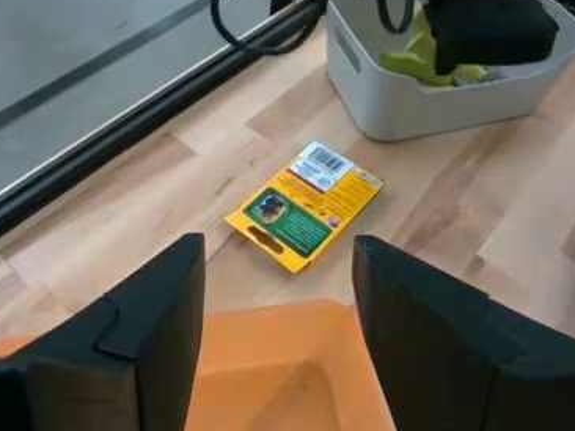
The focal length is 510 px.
Q1. For the next grasp on the grey plastic tray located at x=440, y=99, shift left or shift right?
A1. right

Q2. Give me the side offset to the small yellow-and-green printed cardboard box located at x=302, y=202, measured from the fingertips. I need it in mm.
A2. 43 right

Q3. Would the hand remain short of the grey plastic tray following a 200 mm forward move along its axis?
A3. Yes

